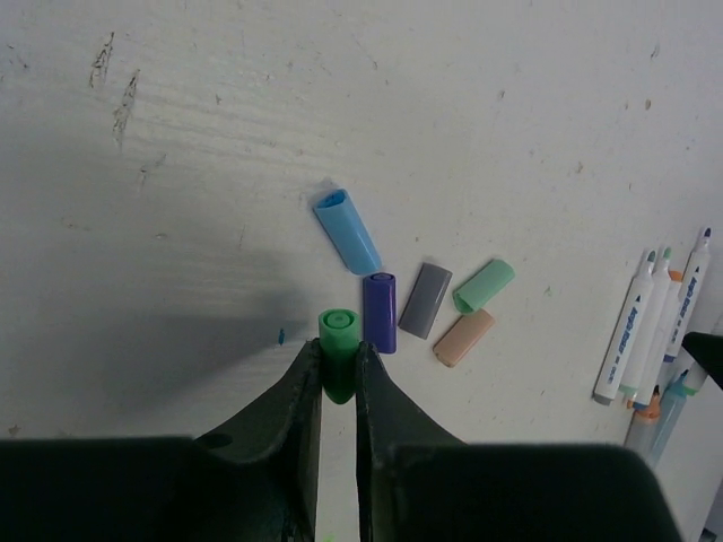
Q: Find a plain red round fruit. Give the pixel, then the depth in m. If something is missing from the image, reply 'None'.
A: None
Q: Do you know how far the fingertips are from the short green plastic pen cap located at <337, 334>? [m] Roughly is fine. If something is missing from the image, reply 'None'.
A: About 0.02 m
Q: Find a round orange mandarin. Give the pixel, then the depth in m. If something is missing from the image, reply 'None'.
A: None
